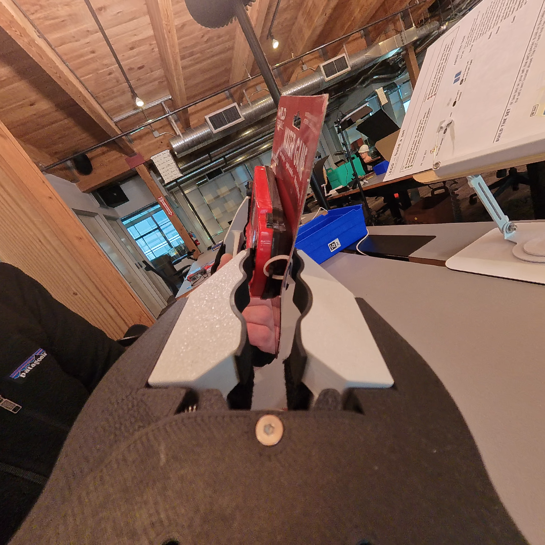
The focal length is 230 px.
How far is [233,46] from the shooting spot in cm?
374.3

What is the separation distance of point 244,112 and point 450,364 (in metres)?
5.403

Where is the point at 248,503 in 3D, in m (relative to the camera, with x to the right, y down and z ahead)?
(-0.004, 0.040, 0.040)

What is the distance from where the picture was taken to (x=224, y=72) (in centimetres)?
421.9

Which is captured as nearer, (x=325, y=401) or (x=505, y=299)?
(x=325, y=401)

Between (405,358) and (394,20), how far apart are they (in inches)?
306.15

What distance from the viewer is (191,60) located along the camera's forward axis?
3547 millimetres

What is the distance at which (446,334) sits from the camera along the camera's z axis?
30.0cm

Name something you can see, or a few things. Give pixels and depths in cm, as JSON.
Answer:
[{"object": "grey table", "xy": [442, 309], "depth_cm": 33.9}, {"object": "toy", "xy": [261, 230], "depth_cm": 13.1}, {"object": "stand", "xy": [495, 253], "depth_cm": 38.4}, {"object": "instruction board", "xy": [477, 88], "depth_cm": 34.9}, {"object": "blue plastic bin", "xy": [333, 233], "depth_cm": 72.6}]

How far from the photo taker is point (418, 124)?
446 mm

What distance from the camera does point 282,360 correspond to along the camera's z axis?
0.414 metres

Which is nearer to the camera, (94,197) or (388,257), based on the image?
(388,257)

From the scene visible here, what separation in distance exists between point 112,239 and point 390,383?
582.8 cm

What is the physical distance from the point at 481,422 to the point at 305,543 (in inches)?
10.48

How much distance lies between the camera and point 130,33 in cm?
269.6

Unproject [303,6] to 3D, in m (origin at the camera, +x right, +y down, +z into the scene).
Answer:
(0.495, -4.318, 3.706)

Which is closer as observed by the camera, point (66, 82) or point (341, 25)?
point (66, 82)

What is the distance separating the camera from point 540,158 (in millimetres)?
267
